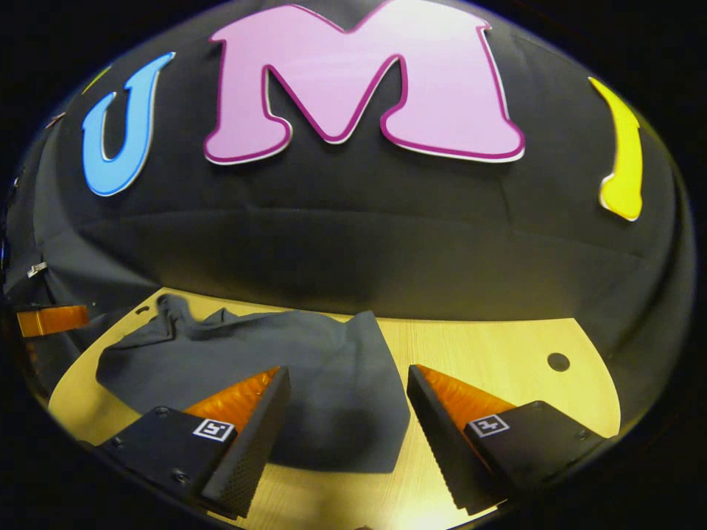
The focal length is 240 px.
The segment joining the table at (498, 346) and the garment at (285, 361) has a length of 37.5 centimetres.
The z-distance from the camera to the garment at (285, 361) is 32.8 centimetres.
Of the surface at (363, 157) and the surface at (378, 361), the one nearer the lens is the surface at (363, 157).
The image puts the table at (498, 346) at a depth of 35.2 centimetres.
